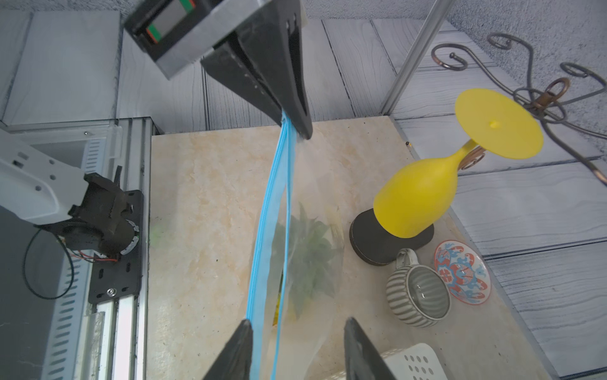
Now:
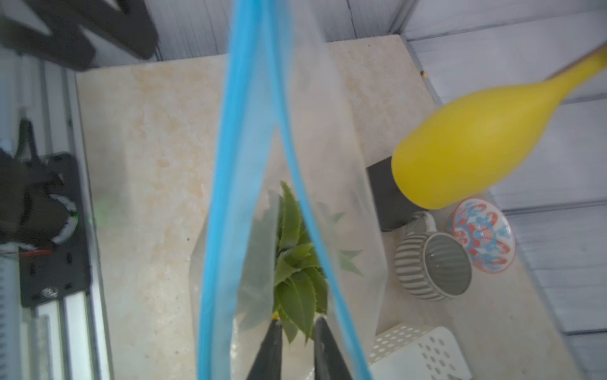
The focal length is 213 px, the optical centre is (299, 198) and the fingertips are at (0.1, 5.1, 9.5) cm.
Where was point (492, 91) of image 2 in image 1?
[424, 158]
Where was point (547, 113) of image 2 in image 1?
[452, 178]
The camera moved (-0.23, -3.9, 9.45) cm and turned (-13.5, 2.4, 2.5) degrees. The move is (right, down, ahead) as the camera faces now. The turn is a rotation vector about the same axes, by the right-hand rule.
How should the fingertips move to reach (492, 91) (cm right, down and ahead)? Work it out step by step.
Match in image 1: (424, 158)
Lens distortion: small
Corrected for the turn = (424, 158) rotated by (13.5, -2.4, -2.5) degrees = (418, 99)
Shift in x = 418 - 492 = -74 px
Pixels from centre = 418 - 299 = 119 px
Depth = (focal length * move right - pixels from centre * move ahead) / shift = (213 * (-0.23) - 119 * 9.45) / (-74) = (-48.99 - 1124.55) / (-74) = -1173.54 / (-74) = 15.9 cm
Right of the camera ≈ 14.5 cm
Down from the camera ≈ -7.4 cm
Offset = (right, down, depth) - fingertips = (14.5, -7.4, 15.9) - (0.1, 5.1, 9.5) = (14.4, -12.5, 6.4) cm
If I closed now, would that point be between the fingertips? no
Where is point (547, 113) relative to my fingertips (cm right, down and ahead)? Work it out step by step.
Match in image 1: (452, 178)
Lens distortion: small
Corrected for the turn = (452, 178) rotated by (13.5, -2.4, -2.5) degrees = (445, 120)
Shift in x = 445 - 547 = -102 px
Pixels from centre = 445 - 299 = 146 px
Depth = (focal length * move right - pixels from centre * move ahead) / shift = (213 * (-0.23) - 146 * 9.45) / (-102) = (-48.99 - 1379.7) / (-102) = -1428.69 / (-102) = 14.0 cm
Right of the camera ≈ 16.3 cm
Down from the camera ≈ -5.2 cm
Offset = (right, down, depth) - fingertips = (16.3, -5.2, 14.0) - (0.1, 5.1, 9.5) = (16.2, -10.3, 4.5) cm
If I closed now, would that point be between the fingertips? no
